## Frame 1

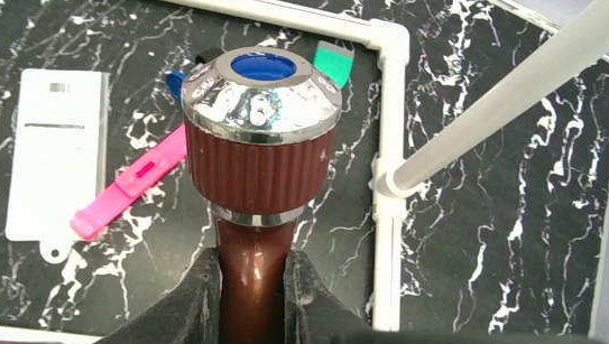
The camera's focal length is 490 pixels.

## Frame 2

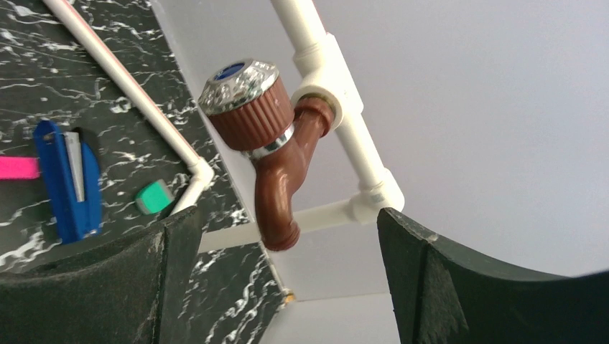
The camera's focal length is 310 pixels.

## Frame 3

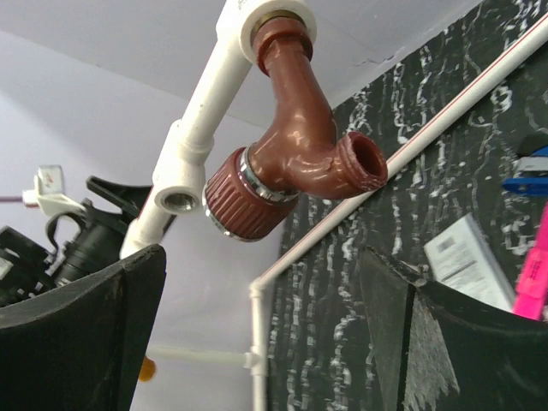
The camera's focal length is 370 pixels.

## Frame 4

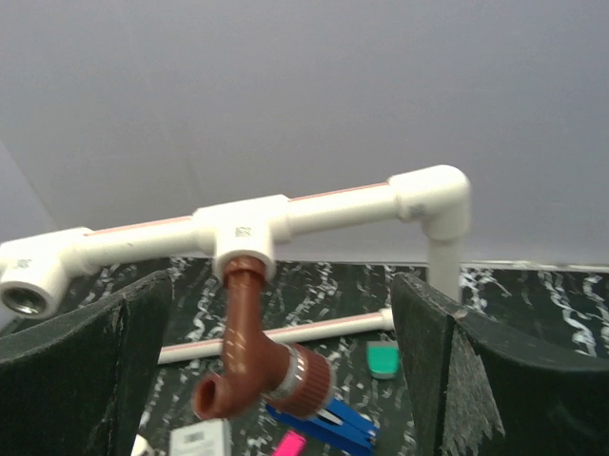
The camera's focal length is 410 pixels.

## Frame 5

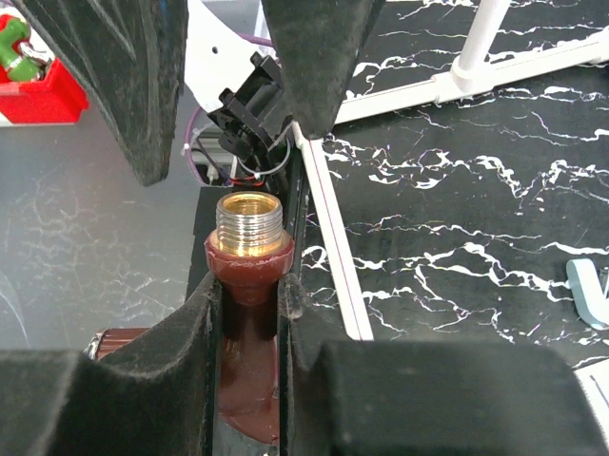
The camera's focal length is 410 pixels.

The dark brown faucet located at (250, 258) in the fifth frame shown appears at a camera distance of 11.8 centimetres.
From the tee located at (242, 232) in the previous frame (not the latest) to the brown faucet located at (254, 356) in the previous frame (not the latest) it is 8.1 centimetres.
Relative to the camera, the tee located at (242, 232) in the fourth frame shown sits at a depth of 25.8 centimetres.
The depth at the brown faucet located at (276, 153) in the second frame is 15.1 centimetres.
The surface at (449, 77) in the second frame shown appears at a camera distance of 53.2 centimetres.
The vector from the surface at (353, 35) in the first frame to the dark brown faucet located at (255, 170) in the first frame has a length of 49.2 centimetres.
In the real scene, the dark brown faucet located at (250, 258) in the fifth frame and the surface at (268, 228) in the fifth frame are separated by 1.0 centimetres, point to point.
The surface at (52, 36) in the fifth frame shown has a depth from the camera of 10.1 centimetres.
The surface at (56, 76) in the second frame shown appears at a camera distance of 42.3 centimetres.
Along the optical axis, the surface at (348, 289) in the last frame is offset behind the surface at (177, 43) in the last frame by 33.3 centimetres.
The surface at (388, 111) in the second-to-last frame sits 63.0 centimetres from the camera.
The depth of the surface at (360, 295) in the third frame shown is 62.0 centimetres.
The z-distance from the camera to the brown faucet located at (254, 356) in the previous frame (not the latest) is 20.8 centimetres.
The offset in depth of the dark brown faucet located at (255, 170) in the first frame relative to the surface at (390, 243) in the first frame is -37.6 centimetres.
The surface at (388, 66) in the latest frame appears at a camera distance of 54.1 centimetres.
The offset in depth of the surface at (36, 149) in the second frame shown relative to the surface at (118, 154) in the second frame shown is -9.9 centimetres.
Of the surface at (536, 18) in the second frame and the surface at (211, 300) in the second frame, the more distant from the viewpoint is the surface at (211, 300) in the second frame.
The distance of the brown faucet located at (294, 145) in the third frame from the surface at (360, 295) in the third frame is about 53.5 centimetres.
